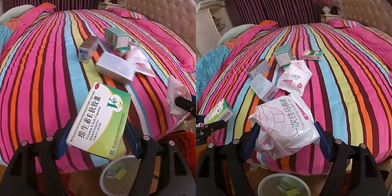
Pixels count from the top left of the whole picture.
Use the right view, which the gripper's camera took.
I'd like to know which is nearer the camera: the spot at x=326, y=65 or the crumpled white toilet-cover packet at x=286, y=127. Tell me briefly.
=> Should be the crumpled white toilet-cover packet at x=286, y=127.
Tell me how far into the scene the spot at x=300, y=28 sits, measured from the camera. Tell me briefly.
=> Looks like 83.1 cm.
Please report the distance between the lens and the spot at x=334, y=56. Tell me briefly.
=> Roughly 31.0 cm.
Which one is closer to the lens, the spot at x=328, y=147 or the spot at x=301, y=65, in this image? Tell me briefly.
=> The spot at x=328, y=147 is closer to the camera.
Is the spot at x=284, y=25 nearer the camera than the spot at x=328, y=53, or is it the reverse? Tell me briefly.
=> That would be the spot at x=328, y=53.
